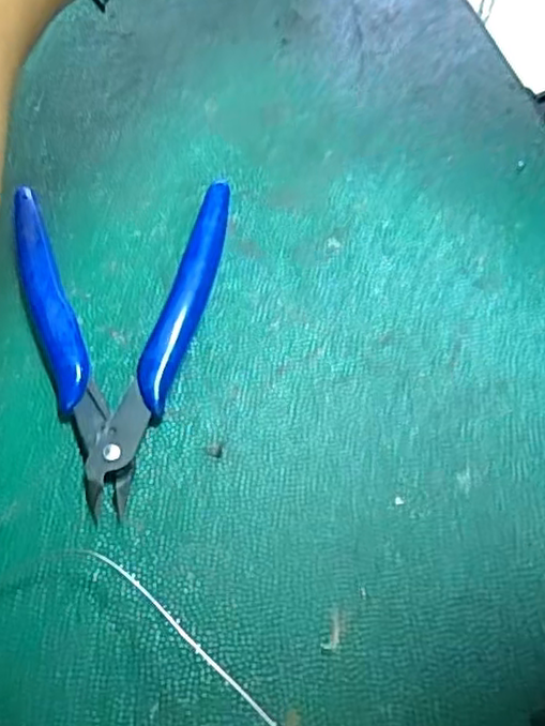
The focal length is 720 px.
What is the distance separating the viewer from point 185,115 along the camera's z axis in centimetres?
29.3

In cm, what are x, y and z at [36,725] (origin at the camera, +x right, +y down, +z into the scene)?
(-6.2, 9.4, 18.1)

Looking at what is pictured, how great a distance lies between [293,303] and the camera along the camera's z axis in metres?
0.249

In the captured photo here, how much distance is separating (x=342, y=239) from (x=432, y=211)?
1.40 inches

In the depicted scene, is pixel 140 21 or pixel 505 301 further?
pixel 140 21

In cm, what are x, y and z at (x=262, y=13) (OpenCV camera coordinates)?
(-0.6, -15.6, 32.2)

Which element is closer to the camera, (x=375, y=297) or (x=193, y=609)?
(x=193, y=609)

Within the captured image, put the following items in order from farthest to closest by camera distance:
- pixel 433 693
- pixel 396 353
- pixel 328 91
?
pixel 328 91
pixel 396 353
pixel 433 693

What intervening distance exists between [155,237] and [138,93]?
0.248 ft

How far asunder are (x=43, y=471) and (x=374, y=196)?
15.5cm

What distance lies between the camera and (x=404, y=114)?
296 millimetres

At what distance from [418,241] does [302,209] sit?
4.3cm

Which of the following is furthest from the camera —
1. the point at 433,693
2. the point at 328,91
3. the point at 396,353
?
the point at 328,91

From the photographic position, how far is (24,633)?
0.632 ft

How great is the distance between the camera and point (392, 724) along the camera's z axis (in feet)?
0.615

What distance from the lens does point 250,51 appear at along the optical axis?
0.310m

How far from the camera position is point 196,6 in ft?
1.073

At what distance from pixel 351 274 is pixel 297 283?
0.019m

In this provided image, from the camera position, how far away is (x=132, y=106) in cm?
29.2

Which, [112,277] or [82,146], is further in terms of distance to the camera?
[82,146]

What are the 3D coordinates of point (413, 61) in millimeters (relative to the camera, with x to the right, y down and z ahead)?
(57, -125, 310)

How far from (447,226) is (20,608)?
7.56 inches

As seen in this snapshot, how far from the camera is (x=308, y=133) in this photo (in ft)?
0.949
